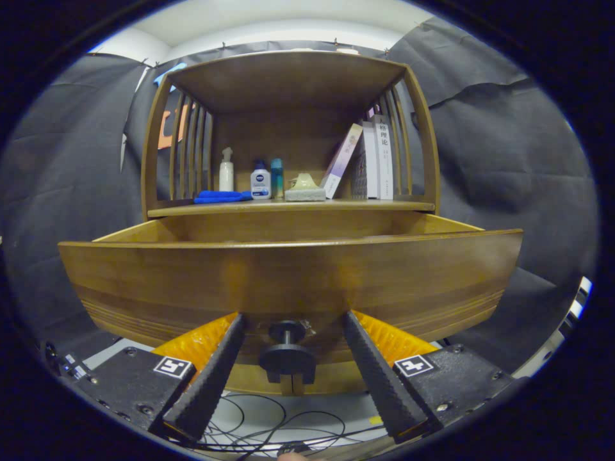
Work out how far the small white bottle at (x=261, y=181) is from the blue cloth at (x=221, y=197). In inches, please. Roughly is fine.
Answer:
6in.
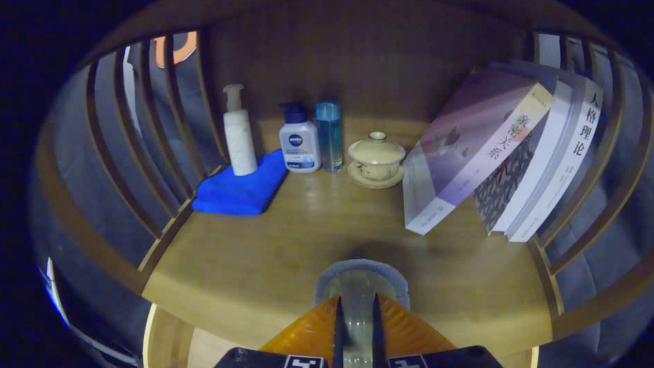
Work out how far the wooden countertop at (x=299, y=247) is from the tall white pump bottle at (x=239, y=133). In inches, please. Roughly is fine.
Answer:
9in.
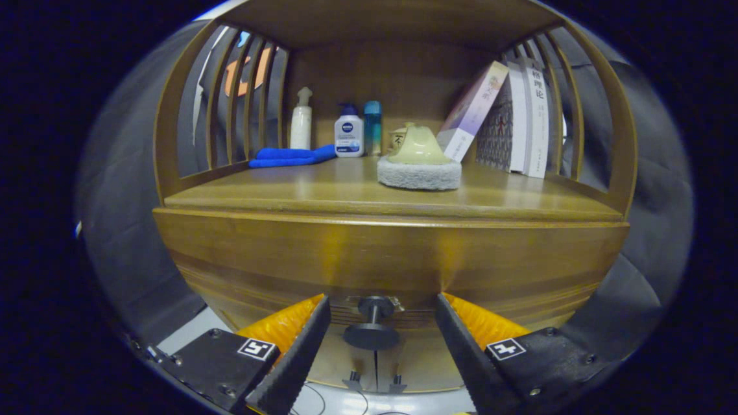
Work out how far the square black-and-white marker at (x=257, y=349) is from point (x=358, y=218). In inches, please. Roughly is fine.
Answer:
4in.
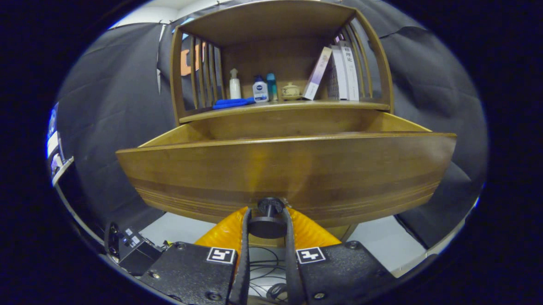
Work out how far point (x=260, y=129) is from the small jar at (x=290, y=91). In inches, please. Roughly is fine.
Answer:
10in.
